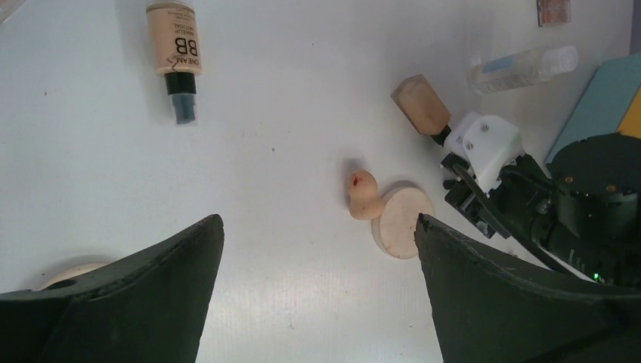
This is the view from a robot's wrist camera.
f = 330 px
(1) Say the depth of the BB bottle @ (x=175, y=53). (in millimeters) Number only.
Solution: 252
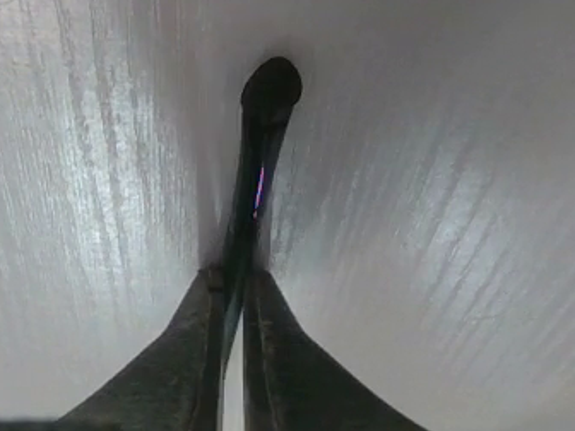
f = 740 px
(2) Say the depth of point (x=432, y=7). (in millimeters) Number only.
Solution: 99
